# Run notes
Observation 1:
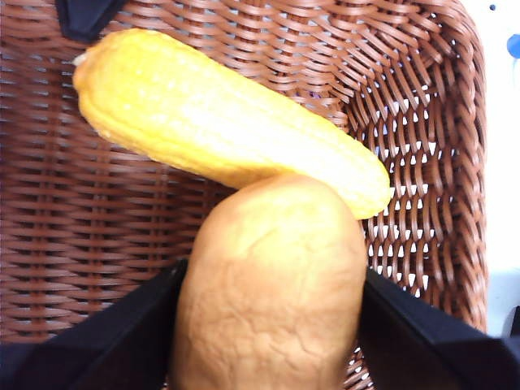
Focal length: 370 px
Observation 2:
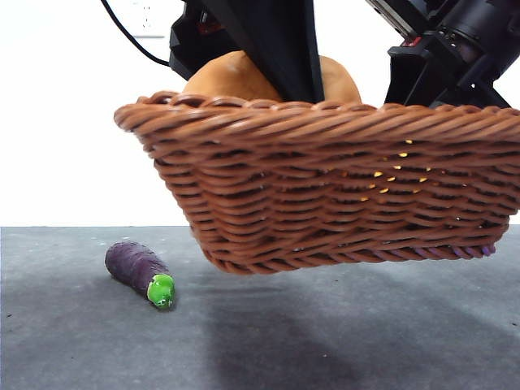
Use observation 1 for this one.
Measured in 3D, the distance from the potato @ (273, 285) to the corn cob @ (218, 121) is 7 centimetres.
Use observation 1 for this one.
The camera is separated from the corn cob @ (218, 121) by 13 centimetres.
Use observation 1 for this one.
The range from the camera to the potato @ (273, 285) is 9 centimetres.
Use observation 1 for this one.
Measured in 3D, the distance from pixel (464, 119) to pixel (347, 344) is 12 centimetres.
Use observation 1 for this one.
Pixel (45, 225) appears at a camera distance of 17 centimetres.
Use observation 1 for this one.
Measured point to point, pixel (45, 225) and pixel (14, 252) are 2 centimetres apart.
